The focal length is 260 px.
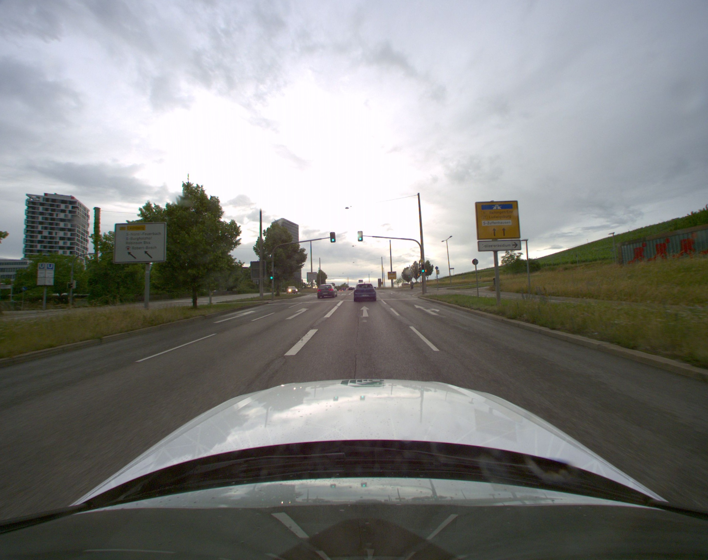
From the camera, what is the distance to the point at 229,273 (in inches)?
767

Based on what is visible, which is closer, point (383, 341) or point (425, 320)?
point (383, 341)

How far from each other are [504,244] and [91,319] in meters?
16.6

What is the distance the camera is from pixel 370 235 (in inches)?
1087

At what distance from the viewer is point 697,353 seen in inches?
164

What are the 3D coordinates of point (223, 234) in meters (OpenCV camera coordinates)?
(-9.06, -2.93, 17.77)

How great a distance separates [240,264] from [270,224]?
1661 cm

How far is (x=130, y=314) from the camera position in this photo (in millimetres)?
10931

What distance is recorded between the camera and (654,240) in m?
22.9

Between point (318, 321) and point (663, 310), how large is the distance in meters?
9.53

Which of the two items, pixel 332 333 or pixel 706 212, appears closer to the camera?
pixel 332 333

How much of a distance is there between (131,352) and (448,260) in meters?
45.1

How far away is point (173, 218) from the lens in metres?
17.4

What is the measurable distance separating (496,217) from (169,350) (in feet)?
44.1

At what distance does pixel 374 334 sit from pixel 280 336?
273 cm

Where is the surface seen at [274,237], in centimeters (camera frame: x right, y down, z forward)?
(-1074, -515, 3387)

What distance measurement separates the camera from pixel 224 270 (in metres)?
17.8

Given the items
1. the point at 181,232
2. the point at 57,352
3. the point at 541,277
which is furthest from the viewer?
the point at 541,277

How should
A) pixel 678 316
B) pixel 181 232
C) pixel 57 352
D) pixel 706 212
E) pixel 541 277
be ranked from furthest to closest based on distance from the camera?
1. pixel 706 212
2. pixel 541 277
3. pixel 181 232
4. pixel 57 352
5. pixel 678 316

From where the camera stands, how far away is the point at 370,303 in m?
18.2

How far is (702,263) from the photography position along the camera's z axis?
42.2 ft

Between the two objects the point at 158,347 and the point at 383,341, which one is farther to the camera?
the point at 158,347

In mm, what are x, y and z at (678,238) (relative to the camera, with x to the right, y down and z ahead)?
(25296, -3121, 20968)
